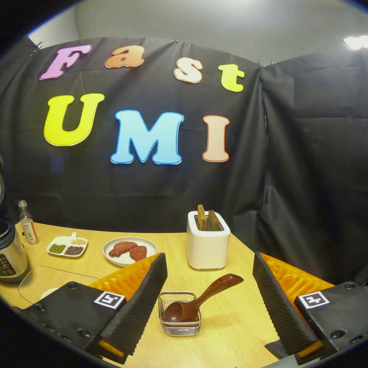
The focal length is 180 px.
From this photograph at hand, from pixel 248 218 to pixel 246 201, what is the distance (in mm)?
120

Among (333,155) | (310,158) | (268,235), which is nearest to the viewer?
(333,155)

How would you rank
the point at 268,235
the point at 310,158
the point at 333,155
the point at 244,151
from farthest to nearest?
the point at 244,151 → the point at 268,235 → the point at 310,158 → the point at 333,155

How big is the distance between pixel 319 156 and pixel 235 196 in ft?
1.860

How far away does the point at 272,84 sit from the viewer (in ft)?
3.025

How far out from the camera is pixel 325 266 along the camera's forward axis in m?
0.554

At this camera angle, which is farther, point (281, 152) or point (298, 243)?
point (281, 152)

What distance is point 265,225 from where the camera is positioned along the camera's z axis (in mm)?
917

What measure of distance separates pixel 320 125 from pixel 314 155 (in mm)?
189

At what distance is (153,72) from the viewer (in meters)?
0.816

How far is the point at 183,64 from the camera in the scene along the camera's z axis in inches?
34.13

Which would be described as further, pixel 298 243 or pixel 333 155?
pixel 298 243

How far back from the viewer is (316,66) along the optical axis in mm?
572

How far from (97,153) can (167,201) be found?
0.465 m

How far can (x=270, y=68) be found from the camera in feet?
3.029

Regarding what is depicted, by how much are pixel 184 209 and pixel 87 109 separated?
2.659 ft

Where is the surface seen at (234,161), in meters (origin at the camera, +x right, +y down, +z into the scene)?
(0.307, -0.157, 1.029)

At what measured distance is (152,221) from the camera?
35.96 inches

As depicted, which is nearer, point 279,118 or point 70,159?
point 70,159

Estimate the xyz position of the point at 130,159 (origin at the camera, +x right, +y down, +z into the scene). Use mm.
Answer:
(-272, -135, 846)

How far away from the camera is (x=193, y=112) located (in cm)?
92.4

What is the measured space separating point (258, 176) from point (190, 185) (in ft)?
1.411

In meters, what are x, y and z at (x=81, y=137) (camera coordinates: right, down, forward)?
(-0.520, -0.254, 0.732)
